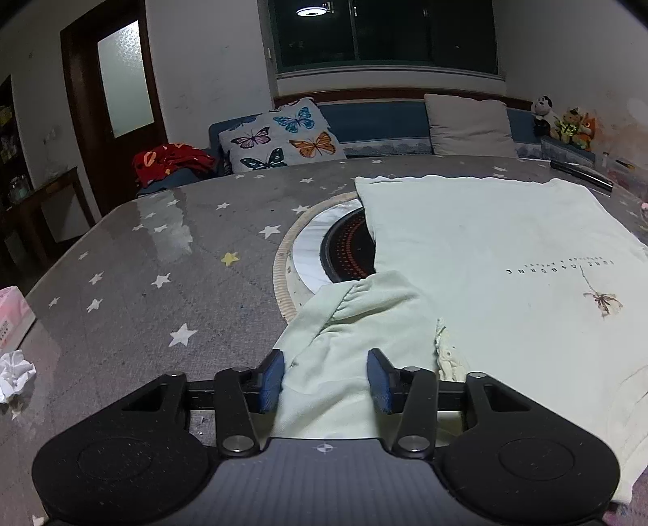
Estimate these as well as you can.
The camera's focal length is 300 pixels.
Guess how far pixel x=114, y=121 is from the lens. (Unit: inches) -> Maybe 69.6 inches.
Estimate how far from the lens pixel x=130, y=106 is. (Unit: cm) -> Around 172.4 centimeters.
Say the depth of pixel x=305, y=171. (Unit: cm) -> Maybe 51.2 centimeters.
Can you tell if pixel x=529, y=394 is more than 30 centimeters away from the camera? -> no
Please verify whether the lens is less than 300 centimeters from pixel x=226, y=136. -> yes
